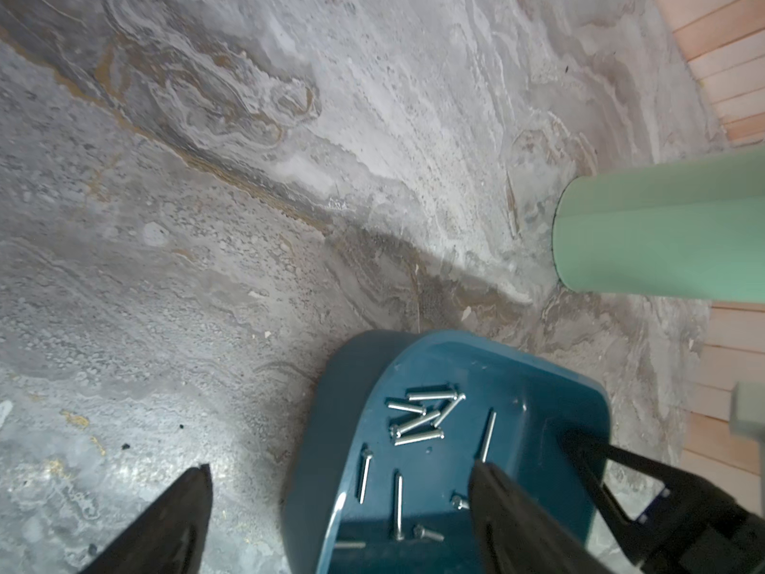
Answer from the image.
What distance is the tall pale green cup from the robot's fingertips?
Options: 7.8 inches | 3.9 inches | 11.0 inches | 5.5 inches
11.0 inches
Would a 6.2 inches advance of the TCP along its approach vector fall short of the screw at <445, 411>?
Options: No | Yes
No
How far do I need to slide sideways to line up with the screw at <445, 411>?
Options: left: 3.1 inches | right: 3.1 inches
right: 3.1 inches
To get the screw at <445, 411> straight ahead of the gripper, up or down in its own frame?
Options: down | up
down
